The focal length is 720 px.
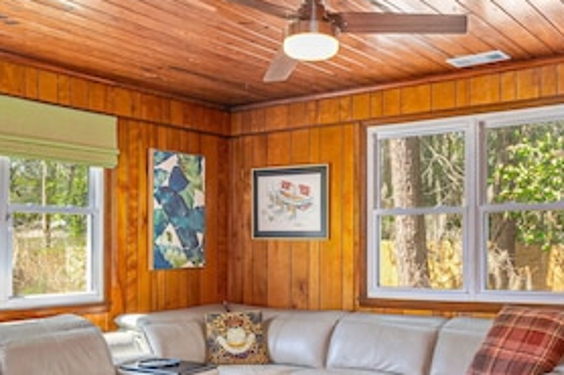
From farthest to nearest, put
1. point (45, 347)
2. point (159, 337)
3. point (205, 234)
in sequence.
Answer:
point (205, 234) > point (159, 337) > point (45, 347)

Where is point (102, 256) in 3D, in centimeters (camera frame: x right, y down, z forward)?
(-127, 49, 501)

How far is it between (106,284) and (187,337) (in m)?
0.69

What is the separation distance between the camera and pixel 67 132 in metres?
4.69

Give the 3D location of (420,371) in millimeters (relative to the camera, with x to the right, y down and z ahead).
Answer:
(881, 1181, 4549)

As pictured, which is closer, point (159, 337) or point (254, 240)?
point (159, 337)

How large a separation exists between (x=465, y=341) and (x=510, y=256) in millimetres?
717

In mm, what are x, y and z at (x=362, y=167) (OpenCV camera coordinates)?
(593, -143, 5443)

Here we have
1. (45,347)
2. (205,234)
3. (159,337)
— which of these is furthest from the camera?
(205,234)

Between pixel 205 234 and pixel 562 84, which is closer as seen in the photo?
pixel 562 84

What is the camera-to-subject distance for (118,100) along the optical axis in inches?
202

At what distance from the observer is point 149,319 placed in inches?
193

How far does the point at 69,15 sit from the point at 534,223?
10.3 ft

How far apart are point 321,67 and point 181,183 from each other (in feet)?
4.99

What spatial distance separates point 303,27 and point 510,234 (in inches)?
102

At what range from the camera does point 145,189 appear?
17.5 feet

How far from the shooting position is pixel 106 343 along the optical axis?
14.6ft

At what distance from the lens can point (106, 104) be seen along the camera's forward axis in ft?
16.5

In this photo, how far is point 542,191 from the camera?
4.74 meters

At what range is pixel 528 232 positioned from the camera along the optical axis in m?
4.76

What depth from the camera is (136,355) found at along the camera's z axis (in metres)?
4.63

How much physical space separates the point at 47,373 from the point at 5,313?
0.61 metres

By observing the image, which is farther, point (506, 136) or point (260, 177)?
point (260, 177)
